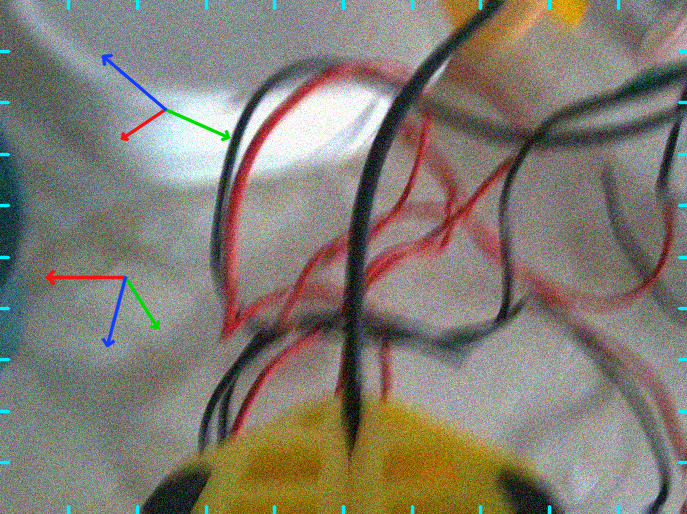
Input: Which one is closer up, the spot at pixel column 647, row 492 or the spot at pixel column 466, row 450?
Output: the spot at pixel column 466, row 450
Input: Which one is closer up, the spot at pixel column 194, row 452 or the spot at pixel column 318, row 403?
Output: the spot at pixel column 318, row 403
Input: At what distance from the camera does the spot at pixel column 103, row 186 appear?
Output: 18.3 cm
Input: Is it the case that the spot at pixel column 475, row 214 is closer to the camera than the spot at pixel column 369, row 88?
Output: no
